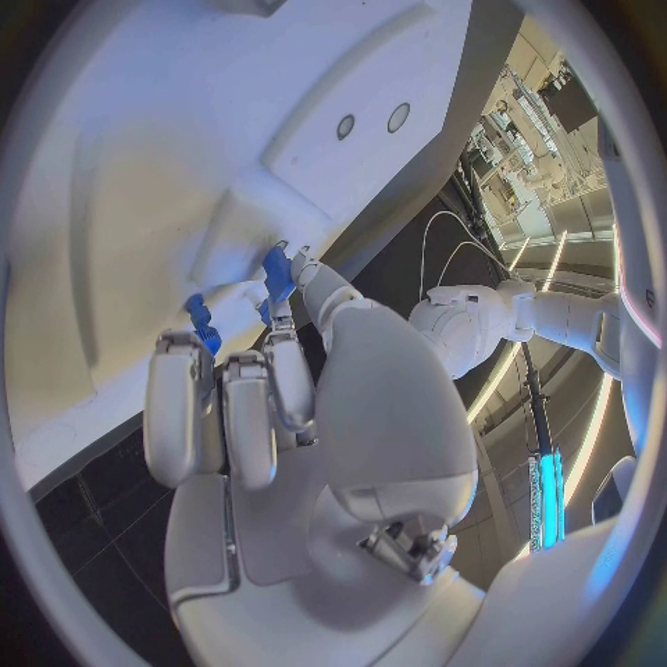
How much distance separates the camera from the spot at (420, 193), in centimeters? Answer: About 33.5cm.
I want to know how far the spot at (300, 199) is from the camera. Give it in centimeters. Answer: I'd say 11.3cm.
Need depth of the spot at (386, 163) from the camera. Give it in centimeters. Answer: It's about 14.2cm away.
